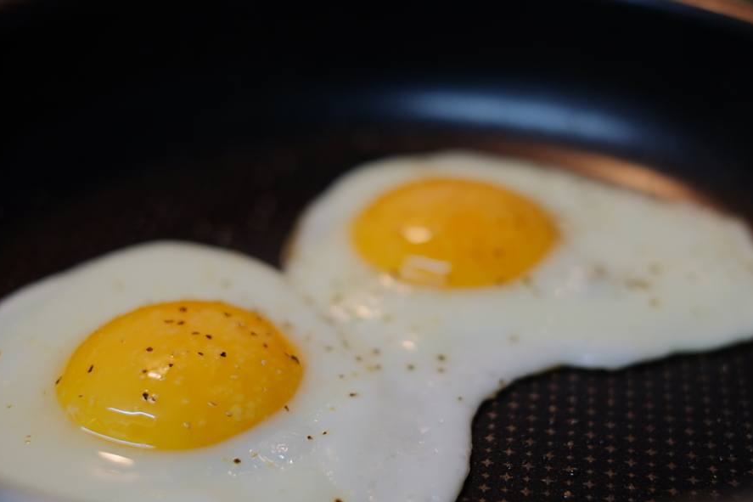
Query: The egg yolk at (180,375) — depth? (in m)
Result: I'd estimate 0.180 m.
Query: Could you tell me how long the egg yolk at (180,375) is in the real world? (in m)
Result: Somewhere around 0.041 m.
